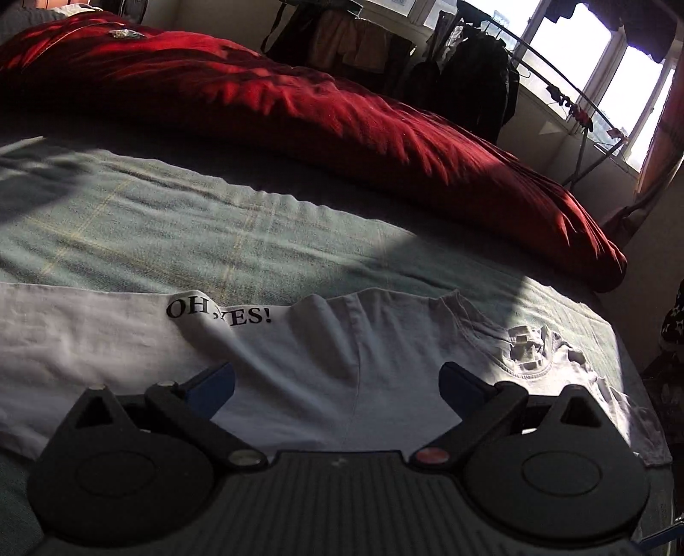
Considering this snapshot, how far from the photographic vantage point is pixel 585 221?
0.632 meters

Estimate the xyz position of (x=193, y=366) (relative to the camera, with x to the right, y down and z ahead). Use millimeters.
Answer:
(-95, 51, 190)

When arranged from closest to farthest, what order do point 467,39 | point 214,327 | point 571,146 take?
point 214,327, point 467,39, point 571,146

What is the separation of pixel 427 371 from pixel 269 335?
0.135 meters

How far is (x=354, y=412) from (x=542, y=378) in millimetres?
251

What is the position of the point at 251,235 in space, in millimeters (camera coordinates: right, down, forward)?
(-89, -55, 315)

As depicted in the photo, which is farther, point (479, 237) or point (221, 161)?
point (479, 237)

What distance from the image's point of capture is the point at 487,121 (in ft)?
3.779

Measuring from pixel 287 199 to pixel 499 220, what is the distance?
389mm

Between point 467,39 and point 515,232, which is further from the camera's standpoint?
point 467,39

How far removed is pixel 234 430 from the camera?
167 millimetres

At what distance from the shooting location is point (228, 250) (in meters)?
0.284

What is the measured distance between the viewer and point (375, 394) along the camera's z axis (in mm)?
224

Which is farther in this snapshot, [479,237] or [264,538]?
[479,237]

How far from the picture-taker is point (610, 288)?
0.694 m

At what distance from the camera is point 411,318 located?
299 millimetres

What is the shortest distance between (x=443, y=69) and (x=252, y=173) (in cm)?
157.4

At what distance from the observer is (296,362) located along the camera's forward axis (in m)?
0.224

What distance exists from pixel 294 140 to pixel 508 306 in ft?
1.273

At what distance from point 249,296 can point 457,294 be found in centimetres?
22.0

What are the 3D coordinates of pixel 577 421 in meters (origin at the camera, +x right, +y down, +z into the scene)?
(0.071, 0.039, 0.069)

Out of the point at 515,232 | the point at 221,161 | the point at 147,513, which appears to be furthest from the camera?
the point at 515,232

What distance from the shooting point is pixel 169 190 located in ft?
1.032
